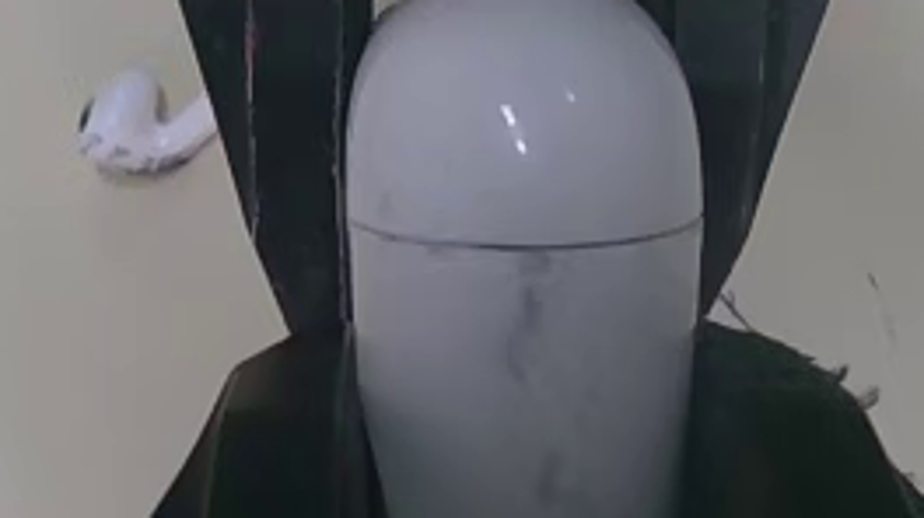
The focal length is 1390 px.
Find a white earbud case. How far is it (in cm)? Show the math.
Position in the image: (519, 334)
Endpoints: (355, 315), (694, 315)
Apparent span = 694 - 355 = 339 px
Real span ≈ 2.0 cm
Depth = focal length · real span / apparent span = 1390 · 2.0 / 339 = 8.2 cm
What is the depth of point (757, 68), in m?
0.098
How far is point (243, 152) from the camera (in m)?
0.099
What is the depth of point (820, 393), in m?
0.074
